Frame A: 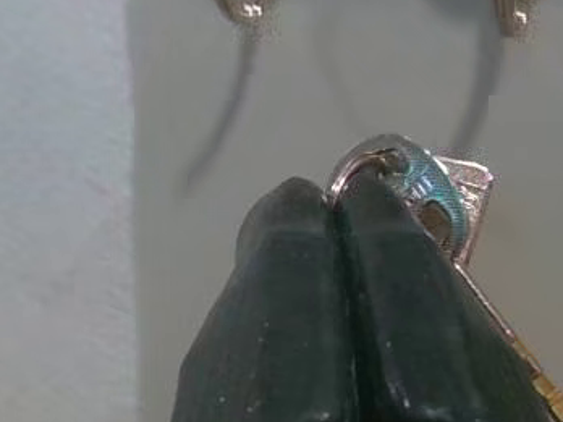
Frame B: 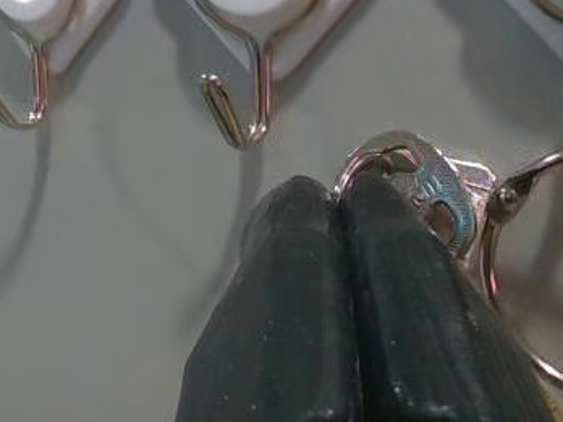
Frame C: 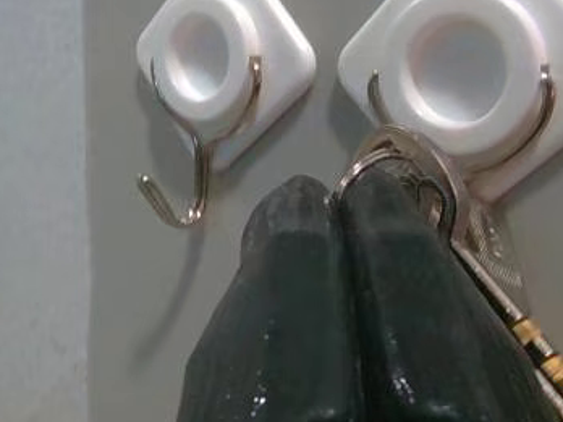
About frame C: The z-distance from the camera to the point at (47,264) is 8 inches.
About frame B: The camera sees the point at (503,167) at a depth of 4 inches.
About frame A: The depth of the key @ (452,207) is 4 inches.
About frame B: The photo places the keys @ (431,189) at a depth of 5 inches.
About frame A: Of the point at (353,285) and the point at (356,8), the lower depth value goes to the point at (353,285).
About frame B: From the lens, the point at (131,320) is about 6 inches away.
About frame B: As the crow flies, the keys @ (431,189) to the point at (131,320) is 3 inches.
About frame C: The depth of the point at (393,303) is 3 inches.
